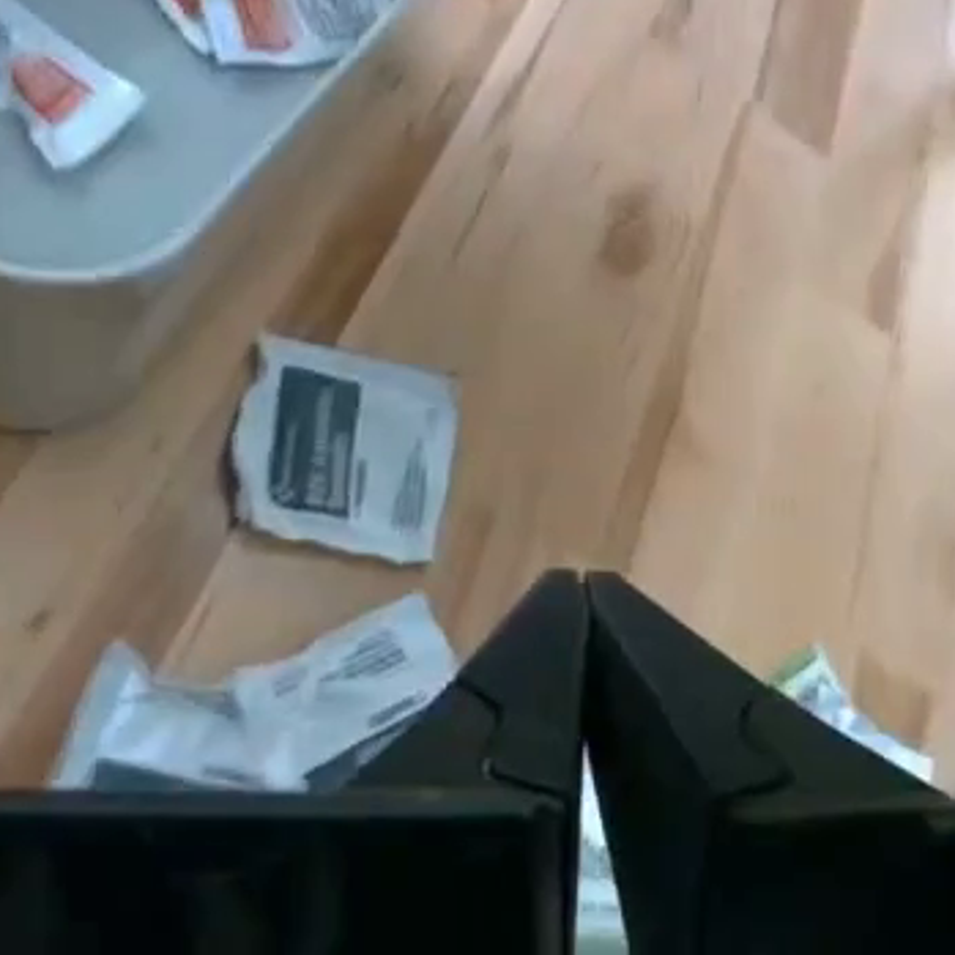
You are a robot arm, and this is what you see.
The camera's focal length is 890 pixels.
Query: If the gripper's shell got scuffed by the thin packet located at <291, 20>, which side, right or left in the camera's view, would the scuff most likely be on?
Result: Left.
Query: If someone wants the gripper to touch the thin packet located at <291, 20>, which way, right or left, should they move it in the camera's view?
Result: Left.
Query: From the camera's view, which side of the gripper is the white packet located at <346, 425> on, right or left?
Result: Left.
